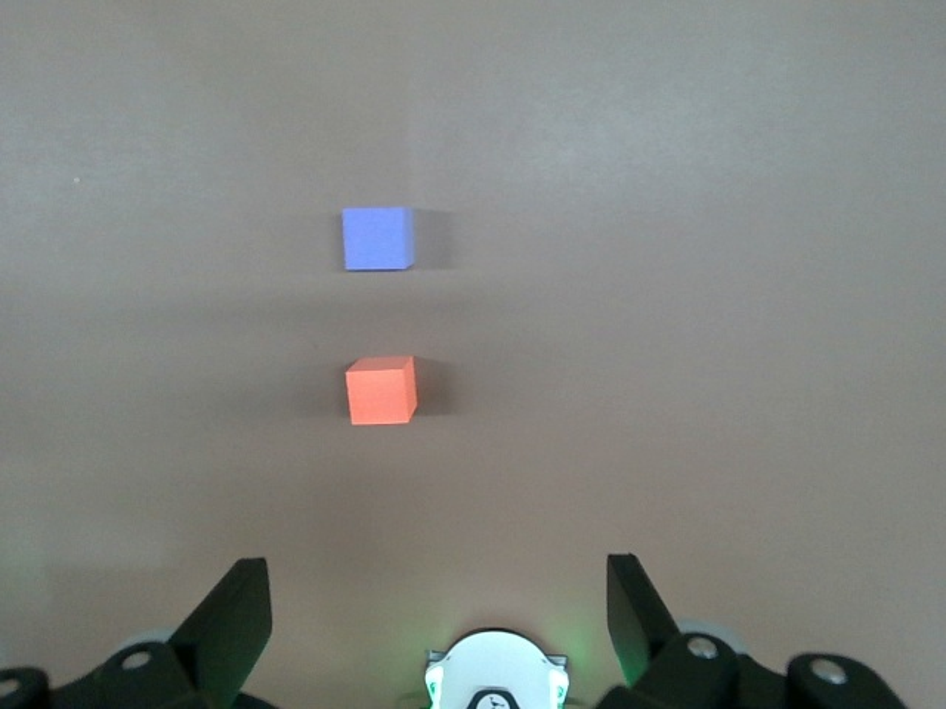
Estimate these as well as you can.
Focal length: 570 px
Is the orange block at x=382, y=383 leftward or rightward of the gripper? Should be left.
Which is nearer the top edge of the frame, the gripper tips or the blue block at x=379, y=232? The blue block at x=379, y=232 is closer to the top edge than the gripper tips.
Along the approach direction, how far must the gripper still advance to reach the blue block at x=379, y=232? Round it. Something like 0.42 meters.
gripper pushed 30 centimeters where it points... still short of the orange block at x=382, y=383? Yes
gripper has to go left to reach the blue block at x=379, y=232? Yes
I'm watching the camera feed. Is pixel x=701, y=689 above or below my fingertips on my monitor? Pixel x=701, y=689 appears below the fingertips in the photo.
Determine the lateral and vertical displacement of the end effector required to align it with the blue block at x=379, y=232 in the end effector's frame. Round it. Move 0.08 meters left and 0.13 meters up.
